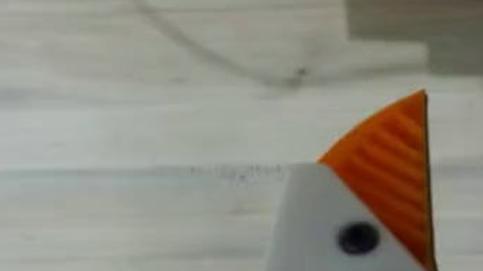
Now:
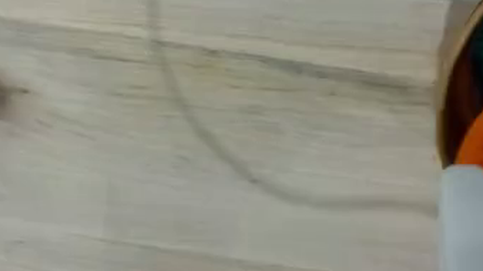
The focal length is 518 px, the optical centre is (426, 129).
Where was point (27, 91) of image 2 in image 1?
out of view
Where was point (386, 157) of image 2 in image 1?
out of view
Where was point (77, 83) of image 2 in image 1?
out of view
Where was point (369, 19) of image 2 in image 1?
out of view
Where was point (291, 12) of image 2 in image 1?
out of view
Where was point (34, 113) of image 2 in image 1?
out of view
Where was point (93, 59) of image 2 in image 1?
out of view
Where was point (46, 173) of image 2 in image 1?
out of view
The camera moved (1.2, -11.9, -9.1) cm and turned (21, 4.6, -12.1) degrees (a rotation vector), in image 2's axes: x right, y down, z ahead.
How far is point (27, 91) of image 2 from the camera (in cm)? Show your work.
In image 1: out of view, so can't triangulate
Depth by eye ~ 31.1 cm
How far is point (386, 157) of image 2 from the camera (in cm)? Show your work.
In image 1: out of view, so can't triangulate
Depth by eye ~ 30.9 cm
